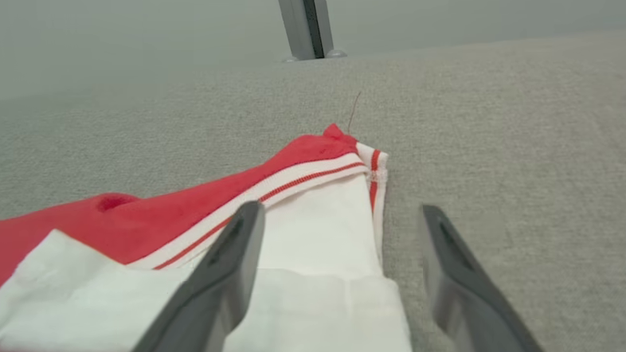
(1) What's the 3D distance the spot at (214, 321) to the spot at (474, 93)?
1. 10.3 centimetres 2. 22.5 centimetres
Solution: 2. 22.5 centimetres
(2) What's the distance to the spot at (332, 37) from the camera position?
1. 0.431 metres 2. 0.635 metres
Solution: 2. 0.635 metres
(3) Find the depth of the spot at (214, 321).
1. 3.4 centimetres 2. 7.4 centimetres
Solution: 2. 7.4 centimetres
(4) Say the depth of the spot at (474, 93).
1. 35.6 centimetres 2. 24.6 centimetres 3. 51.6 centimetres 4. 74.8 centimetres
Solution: 2. 24.6 centimetres
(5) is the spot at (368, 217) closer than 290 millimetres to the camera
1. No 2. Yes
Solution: 2. Yes
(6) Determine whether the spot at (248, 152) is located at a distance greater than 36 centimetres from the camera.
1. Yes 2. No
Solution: 2. No
